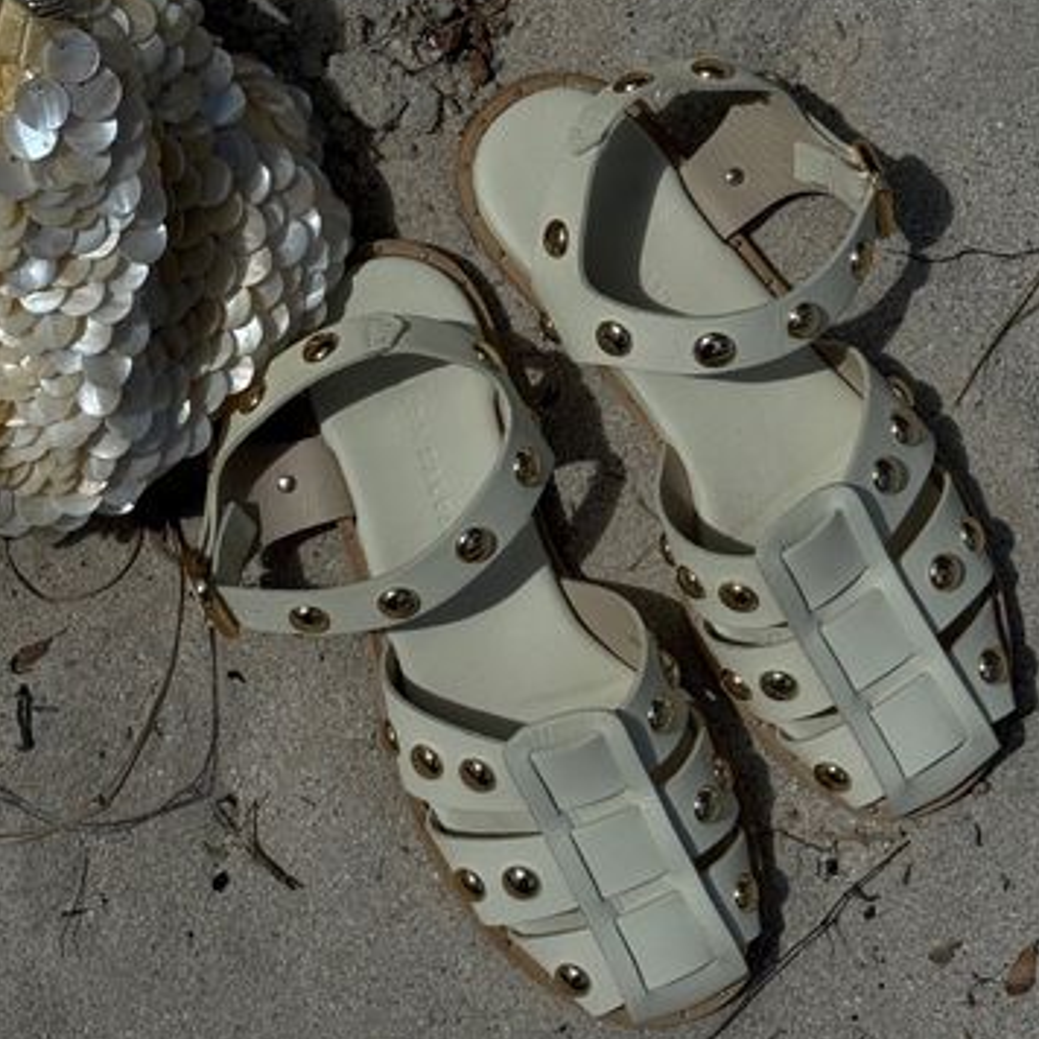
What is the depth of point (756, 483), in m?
1.012
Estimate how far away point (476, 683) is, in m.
1.017
